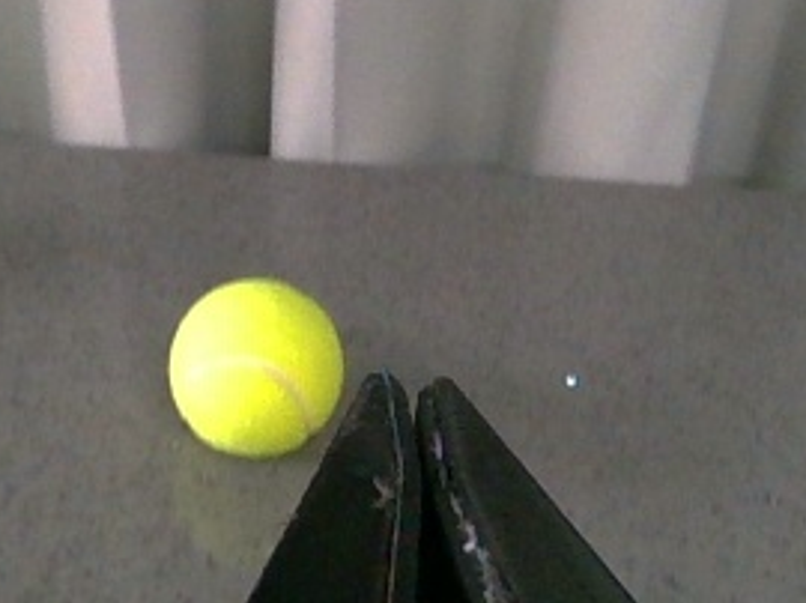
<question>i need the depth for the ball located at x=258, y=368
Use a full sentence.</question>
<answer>The ball located at x=258, y=368 appears at a camera distance of 0.440 m.</answer>
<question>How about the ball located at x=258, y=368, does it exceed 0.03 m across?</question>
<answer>Yes.</answer>
